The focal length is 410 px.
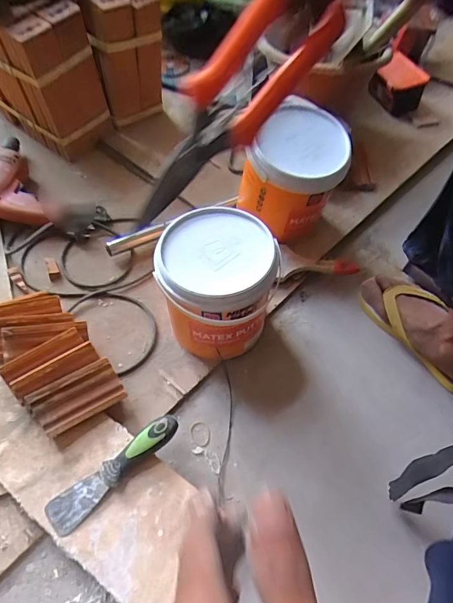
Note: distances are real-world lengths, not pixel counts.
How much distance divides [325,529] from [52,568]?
0.334 m

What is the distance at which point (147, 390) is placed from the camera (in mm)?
594

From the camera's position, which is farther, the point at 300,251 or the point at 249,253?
the point at 300,251

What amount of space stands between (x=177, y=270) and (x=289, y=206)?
229 mm

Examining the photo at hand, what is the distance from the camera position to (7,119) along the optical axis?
3.035 feet

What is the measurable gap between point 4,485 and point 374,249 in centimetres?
68.1

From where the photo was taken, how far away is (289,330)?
26.16 inches

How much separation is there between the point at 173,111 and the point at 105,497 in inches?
32.55

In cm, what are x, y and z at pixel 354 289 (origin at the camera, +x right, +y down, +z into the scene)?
(21.9, -1.8, 70.6)

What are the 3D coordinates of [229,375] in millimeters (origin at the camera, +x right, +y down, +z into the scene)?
(5, 111, 607)

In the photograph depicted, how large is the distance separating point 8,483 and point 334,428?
431mm

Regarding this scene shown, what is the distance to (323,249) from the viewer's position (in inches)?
31.18

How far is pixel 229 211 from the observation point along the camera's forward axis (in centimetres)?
56.4

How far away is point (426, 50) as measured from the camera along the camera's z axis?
1.096m

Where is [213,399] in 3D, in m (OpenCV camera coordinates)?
(-0.018, 0.143, 0.586)

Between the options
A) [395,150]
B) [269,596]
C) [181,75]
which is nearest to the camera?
[269,596]

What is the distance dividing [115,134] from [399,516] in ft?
2.937

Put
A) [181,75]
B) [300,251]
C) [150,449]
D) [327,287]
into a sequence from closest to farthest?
[150,449] < [327,287] < [300,251] < [181,75]

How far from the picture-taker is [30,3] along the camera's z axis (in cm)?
69.8

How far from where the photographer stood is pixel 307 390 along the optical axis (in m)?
0.602

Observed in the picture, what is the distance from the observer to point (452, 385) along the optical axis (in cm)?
57.3

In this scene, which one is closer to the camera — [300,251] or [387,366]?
[387,366]

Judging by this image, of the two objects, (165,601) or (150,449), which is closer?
(165,601)
